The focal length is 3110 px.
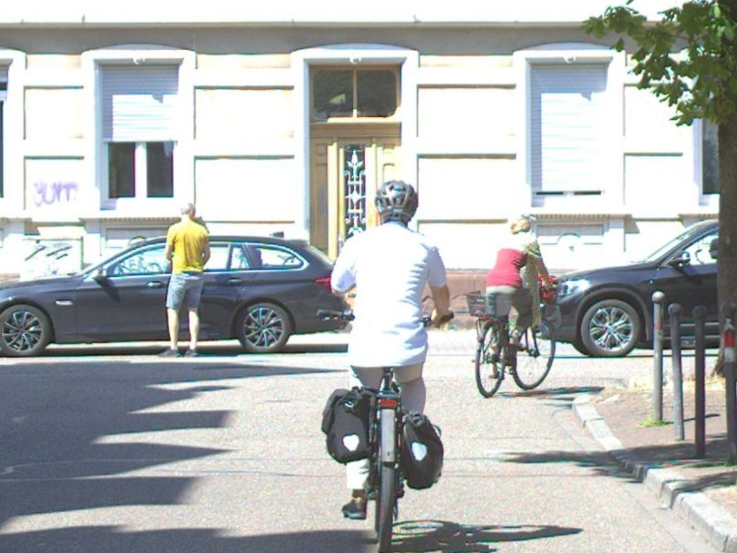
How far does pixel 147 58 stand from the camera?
4359 cm

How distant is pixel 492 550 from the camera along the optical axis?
15.7 m

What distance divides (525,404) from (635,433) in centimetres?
357

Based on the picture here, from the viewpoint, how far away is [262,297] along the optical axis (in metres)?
38.9

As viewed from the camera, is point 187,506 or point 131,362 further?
point 131,362

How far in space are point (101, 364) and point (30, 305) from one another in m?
4.31

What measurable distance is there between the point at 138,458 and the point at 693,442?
13.3 feet

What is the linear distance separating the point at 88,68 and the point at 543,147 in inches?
253

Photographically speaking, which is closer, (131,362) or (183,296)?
(131,362)

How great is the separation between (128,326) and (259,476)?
1856cm

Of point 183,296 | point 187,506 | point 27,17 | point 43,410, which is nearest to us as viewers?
point 187,506

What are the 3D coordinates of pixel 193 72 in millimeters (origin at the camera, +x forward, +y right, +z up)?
(43779, -2448, 2853)

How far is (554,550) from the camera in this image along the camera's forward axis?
15.7 m

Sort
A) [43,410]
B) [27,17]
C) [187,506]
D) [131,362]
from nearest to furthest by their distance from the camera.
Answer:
[187,506]
[43,410]
[131,362]
[27,17]

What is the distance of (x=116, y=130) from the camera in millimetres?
43571

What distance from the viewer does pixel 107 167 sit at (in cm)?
4361

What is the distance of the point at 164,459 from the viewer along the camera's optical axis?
22.0 m

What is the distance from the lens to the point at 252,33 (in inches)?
1715

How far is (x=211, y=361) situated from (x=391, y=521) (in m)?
19.0

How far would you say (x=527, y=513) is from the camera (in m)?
17.7

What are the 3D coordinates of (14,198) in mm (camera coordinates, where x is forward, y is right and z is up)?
(43813, -4945, 1085)

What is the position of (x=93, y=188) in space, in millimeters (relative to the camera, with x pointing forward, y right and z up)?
(43600, -3823, 1219)
